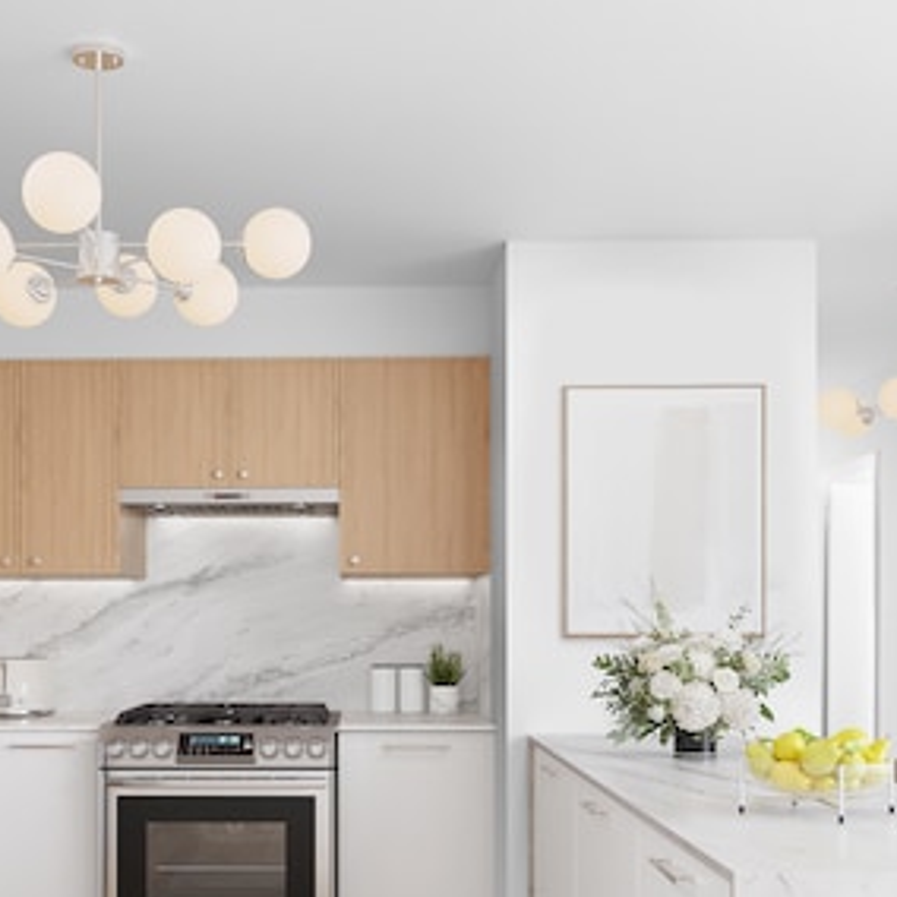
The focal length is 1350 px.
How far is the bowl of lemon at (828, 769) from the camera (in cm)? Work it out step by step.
Opposite edges: (746, 775), (894, 775)
Real size ≈ 27.5 cm
Size in the image = 894 - 746 = 148 px
Distance from the camera = focal length · real size / size in the image = 1350 · 27.5 / 148 = 250.8 cm
